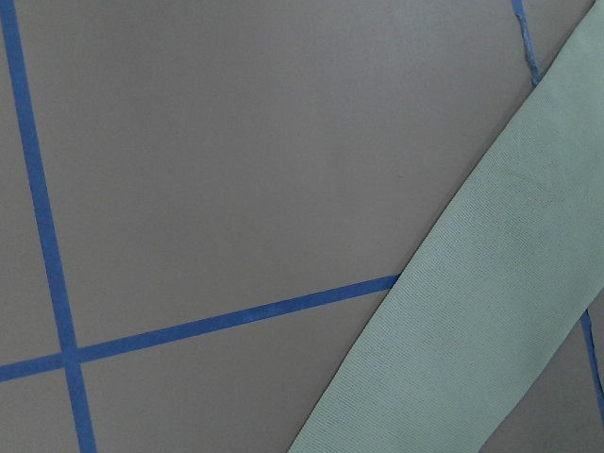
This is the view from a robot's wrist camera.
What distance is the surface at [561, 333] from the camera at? 14.5 inches
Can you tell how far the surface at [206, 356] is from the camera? 12.2 inches
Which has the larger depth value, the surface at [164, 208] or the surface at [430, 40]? the surface at [430, 40]
